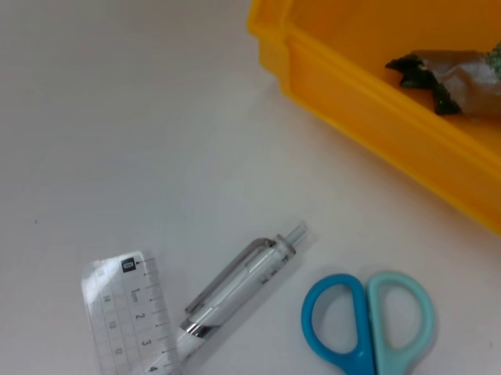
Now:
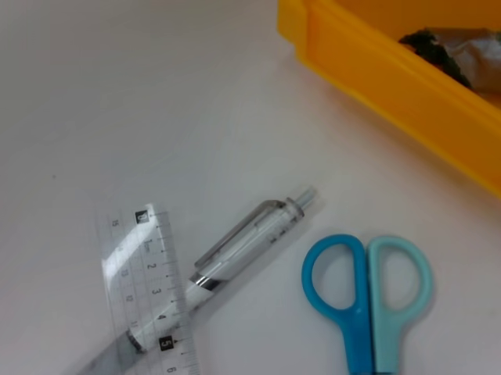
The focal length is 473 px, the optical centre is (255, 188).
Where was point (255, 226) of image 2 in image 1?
[246, 267]
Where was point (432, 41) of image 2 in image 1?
[420, 66]
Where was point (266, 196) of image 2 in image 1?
[257, 234]
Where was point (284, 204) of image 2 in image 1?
[275, 242]
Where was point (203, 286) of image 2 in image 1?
[195, 333]
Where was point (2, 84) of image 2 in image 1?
out of view
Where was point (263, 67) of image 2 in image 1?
[248, 99]
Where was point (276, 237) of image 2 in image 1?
[268, 278]
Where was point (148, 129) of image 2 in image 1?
[132, 169]
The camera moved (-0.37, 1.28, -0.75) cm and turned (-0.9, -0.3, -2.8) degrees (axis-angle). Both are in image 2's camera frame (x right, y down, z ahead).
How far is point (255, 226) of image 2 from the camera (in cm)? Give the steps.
Same point in image 1: (246, 267)
Lens distortion: small
With the camera's turn undone = (246, 267) rotated by (0.9, 0.3, 2.8) degrees = (245, 259)
Parallax in y = 259 - 226 = 33 px
Pixels from centre = 259 - 188 = 71 px
Depth = (focal length * move down - pixels from centre * move ahead) / parallax = (473 * 1.28 - 71 * (-0.75)) / 33 = (605.44 - (-53.25)) / 33 = 658.69 / 33 = 20.0 cm
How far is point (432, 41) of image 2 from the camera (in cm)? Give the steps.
Same point in image 1: (420, 66)
Lens distortion: small
With the camera's turn undone = (420, 66) rotated by (0.9, 0.3, 2.8) degrees = (429, 66)
Parallax in y = 66 - 41 = 25 px
Pixels from centre = 66 - 188 = -122 px
Depth = (focal length * move down - pixels from centre * move ahead) / parallax = (473 * 1.28 - (-122) * (-0.75)) / 25 = (605.44 - 91.5) / 25 = 513.94 / 25 = 20.6 cm
